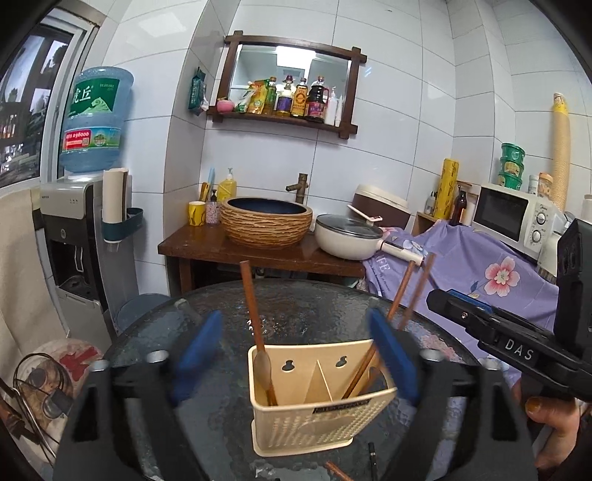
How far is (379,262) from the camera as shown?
85.7cm

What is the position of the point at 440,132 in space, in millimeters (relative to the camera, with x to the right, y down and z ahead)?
(918, -738, 1084)

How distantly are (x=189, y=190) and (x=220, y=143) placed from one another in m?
0.30

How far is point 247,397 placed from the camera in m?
0.28

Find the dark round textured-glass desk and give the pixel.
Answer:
(315, 307)

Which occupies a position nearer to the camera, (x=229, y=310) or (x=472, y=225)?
(x=229, y=310)

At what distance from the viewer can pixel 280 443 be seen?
17.8 cm

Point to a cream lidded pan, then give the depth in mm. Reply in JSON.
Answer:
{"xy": [348, 237], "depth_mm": 800}

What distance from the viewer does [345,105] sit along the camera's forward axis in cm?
99.4

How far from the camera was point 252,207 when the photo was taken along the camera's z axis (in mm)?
1061

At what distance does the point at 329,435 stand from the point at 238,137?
120.9 centimetres

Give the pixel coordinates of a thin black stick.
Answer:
(372, 454)

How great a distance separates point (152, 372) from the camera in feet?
0.21

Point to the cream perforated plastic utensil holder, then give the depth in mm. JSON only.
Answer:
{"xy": [318, 411], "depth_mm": 149}

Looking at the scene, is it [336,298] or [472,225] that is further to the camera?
[472,225]

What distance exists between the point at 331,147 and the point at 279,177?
320 millimetres

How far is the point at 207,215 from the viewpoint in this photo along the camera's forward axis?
1.04m

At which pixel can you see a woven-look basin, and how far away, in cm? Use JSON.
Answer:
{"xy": [266, 226], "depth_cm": 78.2}

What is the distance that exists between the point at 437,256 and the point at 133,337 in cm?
109.6

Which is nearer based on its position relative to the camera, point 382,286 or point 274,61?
point 382,286

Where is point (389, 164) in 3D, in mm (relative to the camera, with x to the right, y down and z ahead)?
(533, -483, 1151)

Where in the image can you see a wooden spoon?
[259, 340]

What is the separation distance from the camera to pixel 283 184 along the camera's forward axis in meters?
1.15
